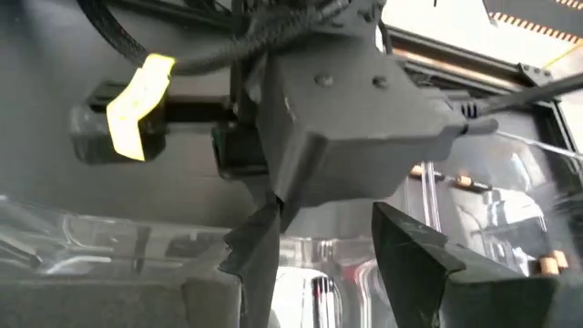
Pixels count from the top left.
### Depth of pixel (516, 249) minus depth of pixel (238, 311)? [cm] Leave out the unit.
26.7

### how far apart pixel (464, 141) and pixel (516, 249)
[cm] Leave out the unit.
13.8

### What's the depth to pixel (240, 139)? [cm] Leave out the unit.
14.7

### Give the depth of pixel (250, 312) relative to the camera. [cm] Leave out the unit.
7.1

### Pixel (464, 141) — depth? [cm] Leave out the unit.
37.8

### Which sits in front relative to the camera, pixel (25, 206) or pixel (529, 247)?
pixel (25, 206)

